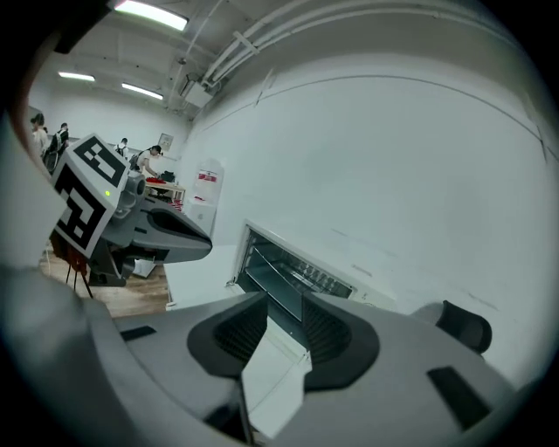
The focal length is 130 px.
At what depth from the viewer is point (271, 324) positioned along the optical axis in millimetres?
314

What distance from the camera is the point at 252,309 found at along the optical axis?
0.08m

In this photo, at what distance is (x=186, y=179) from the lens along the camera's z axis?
2368 millimetres

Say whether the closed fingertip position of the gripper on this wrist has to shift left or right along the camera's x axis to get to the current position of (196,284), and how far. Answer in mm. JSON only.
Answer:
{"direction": "left", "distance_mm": 287}

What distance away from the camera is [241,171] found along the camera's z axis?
1129 millimetres

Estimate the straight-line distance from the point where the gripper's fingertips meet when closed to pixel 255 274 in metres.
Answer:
0.42

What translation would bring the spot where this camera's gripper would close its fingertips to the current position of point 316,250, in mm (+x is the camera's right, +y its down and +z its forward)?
(88, 1, 195)

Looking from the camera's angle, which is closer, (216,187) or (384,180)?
(384,180)

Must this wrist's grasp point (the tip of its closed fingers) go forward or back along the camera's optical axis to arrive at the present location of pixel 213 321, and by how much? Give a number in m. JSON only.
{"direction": "back", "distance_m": 0.050}

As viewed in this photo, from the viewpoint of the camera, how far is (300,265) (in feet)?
1.80

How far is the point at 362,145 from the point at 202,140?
9.158 feet

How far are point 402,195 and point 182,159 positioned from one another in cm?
471.6

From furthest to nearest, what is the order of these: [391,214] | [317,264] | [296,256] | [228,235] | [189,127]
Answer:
[189,127], [228,235], [391,214], [296,256], [317,264]

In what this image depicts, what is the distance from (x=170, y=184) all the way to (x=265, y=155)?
8.436 feet

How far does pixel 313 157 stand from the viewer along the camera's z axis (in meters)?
0.71

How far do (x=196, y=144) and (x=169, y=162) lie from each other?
2.00 m

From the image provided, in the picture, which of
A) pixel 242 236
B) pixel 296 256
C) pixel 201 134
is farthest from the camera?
pixel 201 134

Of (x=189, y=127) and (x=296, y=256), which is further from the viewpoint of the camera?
(x=189, y=127)

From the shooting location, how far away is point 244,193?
1077 mm

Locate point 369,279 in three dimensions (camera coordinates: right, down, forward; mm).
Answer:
(164, 100, 213)

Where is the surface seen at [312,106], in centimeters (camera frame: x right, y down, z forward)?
(21.3, -86.2, 72.8)

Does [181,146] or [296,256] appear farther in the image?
[181,146]

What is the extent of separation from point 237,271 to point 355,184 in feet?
2.09

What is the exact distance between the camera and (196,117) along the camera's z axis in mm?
3043

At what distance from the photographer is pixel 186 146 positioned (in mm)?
2981

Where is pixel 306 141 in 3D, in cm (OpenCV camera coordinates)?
(15.2, -54.5, 74.7)

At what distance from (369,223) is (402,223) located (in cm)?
14.5
